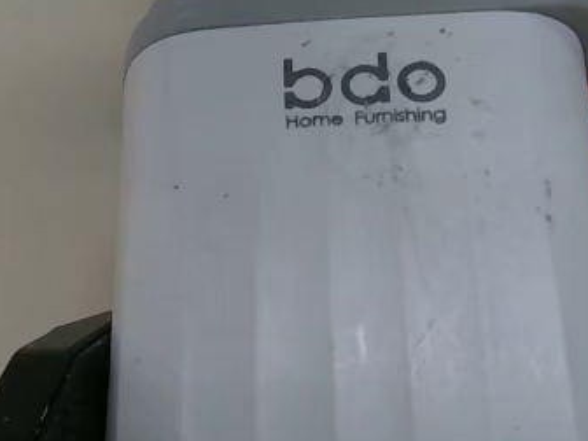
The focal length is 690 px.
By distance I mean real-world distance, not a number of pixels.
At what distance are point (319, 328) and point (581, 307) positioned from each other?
28 mm

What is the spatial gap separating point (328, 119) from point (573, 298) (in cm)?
3.4

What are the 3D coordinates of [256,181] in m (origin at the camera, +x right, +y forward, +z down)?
(-0.004, 0.079, -0.004)

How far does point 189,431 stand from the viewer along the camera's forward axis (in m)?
0.067

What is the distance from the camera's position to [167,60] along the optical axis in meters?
0.090

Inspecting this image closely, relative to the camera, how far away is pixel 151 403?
0.229 feet

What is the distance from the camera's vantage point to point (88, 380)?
0.249 ft

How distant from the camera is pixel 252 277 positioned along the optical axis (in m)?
0.074

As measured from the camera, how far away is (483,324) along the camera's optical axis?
7.0cm

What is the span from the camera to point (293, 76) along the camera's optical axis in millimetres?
85

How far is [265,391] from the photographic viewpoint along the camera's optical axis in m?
0.068

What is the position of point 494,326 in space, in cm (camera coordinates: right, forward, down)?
(2.1, 7.0, 1.1)

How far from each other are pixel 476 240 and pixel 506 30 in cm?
2.8

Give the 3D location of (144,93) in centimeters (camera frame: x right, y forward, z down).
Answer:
(-1.9, 8.9, -1.6)

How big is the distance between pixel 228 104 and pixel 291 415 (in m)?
0.039

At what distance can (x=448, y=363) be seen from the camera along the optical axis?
0.069 metres
